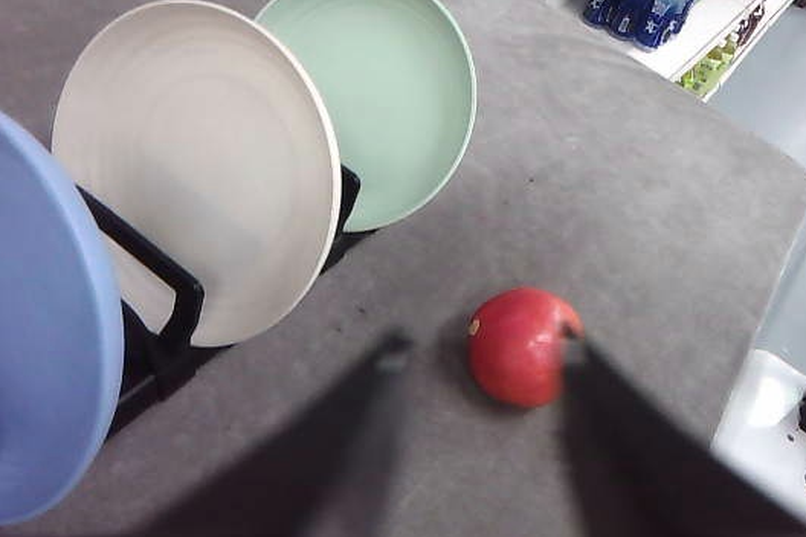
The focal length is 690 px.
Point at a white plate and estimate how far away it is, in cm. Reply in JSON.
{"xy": [193, 122], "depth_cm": 43.5}
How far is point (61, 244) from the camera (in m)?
0.280
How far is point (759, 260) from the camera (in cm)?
72.2
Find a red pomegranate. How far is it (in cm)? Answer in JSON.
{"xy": [518, 328], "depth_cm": 45.6}
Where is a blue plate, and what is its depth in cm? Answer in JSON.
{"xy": [46, 298], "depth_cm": 30.6}
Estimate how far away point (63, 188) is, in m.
0.276
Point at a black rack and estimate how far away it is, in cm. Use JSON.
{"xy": [162, 362], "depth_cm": 40.3}
